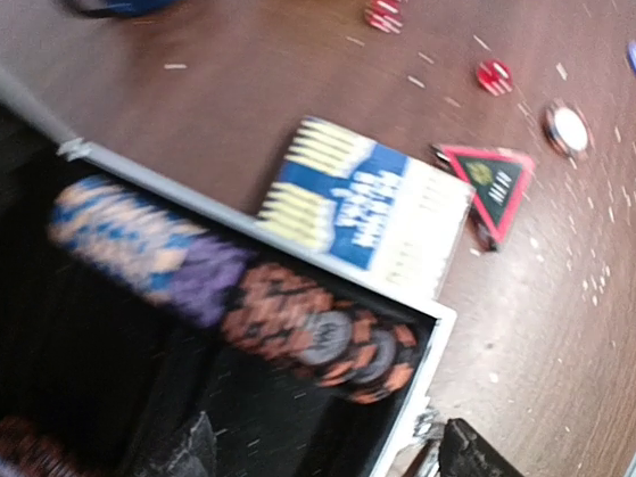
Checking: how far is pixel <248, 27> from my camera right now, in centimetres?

22.0

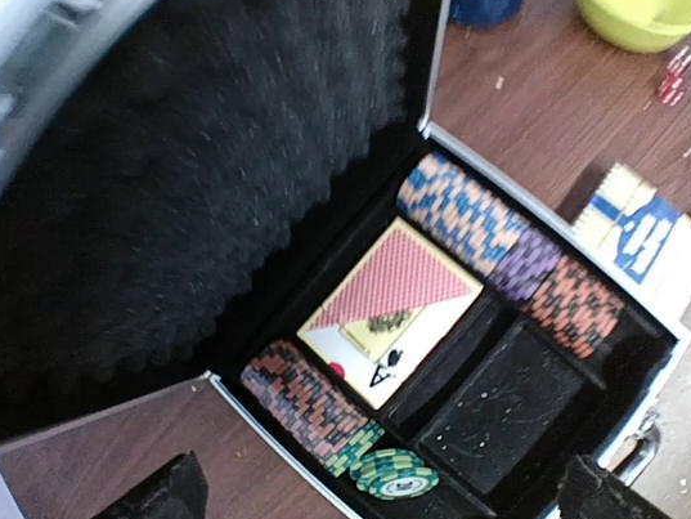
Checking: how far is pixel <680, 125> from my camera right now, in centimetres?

24.5

